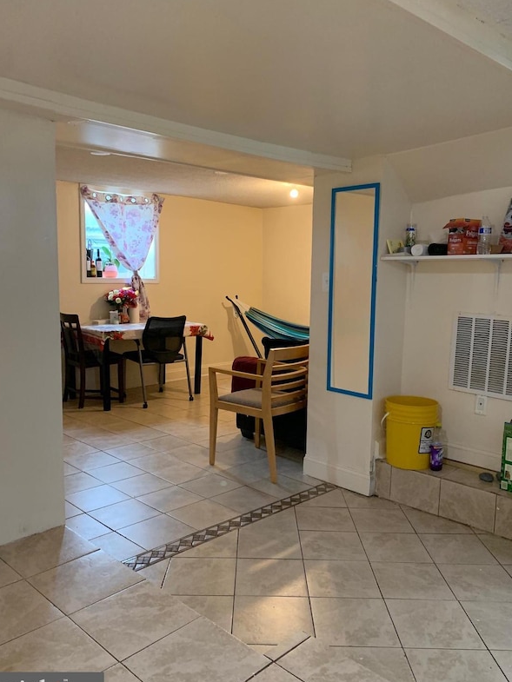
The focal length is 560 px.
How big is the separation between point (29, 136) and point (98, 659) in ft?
6.26

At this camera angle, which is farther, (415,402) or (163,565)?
(415,402)

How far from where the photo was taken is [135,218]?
5.57 metres

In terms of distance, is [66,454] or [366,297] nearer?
[366,297]

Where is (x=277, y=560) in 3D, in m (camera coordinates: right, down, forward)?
(0.09, 0.96, 2.44)

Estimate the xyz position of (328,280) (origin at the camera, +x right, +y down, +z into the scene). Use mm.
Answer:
(431, -363, 3345)

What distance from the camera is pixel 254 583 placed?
2258 millimetres

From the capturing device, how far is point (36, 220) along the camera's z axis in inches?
91.2

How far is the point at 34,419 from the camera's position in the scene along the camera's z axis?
2.40 meters

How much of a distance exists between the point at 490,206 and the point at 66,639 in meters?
2.69

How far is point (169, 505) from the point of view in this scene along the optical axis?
118 inches

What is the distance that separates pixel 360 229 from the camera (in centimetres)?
317

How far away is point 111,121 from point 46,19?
2.44ft

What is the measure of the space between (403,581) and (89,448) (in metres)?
2.42

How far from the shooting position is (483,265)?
296cm

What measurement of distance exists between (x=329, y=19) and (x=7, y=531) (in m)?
2.22

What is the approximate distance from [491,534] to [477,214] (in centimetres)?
163

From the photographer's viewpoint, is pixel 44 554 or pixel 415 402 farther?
pixel 415 402

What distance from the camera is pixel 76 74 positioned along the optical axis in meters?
1.90

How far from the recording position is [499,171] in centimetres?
273

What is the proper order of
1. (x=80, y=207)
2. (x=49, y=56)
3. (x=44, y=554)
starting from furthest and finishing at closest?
(x=80, y=207) > (x=44, y=554) > (x=49, y=56)

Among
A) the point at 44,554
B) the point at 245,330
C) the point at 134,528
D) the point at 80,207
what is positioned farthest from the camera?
the point at 245,330

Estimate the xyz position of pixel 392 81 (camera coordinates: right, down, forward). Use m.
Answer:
(0.47, -0.89, 1.91)
